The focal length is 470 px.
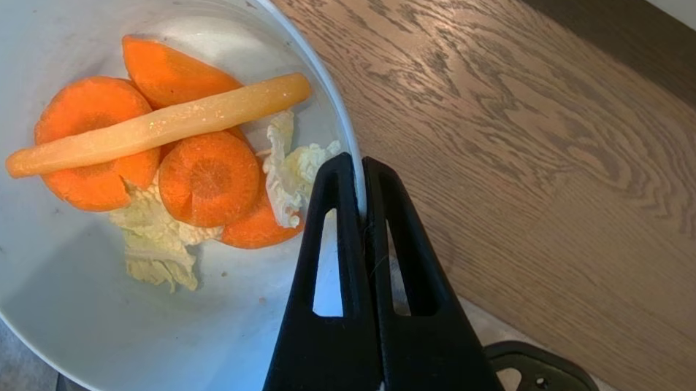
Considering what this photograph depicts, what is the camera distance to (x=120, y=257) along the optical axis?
0.160 m

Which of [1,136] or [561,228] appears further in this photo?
[561,228]

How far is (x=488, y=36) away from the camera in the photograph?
2.292 ft

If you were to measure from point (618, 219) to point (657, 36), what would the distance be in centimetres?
28.0

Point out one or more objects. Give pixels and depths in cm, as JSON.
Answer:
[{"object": "dish", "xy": [70, 301], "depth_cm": 14.3}, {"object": "scraps", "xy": [180, 142], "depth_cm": 13.8}]

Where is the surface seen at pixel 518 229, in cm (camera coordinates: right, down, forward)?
(27.6, 5.5, 77.7)

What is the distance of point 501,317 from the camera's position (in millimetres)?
821

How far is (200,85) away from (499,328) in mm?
794

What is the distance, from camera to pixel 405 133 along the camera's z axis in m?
0.741

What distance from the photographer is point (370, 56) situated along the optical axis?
71.1 cm

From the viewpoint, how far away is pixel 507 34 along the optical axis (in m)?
0.697

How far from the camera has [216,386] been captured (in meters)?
0.132

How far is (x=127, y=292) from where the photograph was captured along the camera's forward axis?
0.508 ft

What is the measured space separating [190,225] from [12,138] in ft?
0.195

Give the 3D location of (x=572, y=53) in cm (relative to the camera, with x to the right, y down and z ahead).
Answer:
(33.0, -20.9, 70.1)

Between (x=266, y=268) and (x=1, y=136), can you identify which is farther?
(x=266, y=268)

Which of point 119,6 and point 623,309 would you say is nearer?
point 119,6

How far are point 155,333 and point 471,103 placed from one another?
656mm
